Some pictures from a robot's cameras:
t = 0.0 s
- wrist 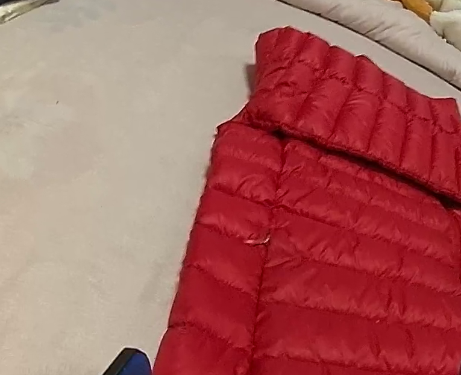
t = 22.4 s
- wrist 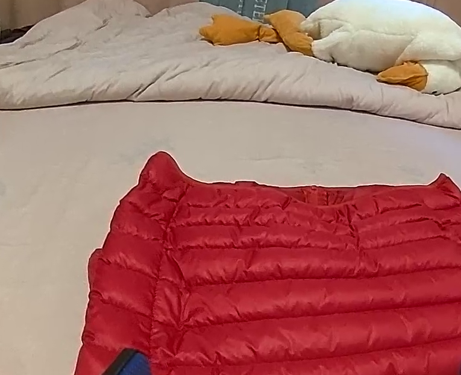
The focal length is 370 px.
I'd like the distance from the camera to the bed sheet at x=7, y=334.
11.7 inches
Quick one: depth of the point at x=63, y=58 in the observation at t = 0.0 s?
14.1 inches
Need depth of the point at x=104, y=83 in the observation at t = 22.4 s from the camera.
29.1 inches
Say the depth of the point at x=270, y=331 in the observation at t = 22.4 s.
8.9 inches
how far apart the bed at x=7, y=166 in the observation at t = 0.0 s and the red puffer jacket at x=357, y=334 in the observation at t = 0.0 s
10.5 inches
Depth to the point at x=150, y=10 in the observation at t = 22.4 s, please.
53.2 inches
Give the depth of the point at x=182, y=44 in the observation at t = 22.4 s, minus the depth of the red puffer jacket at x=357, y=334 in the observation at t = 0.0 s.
29.7 inches
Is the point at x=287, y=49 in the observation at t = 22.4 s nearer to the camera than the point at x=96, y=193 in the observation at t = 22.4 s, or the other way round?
The point at x=96, y=193 in the observation at t = 22.4 s
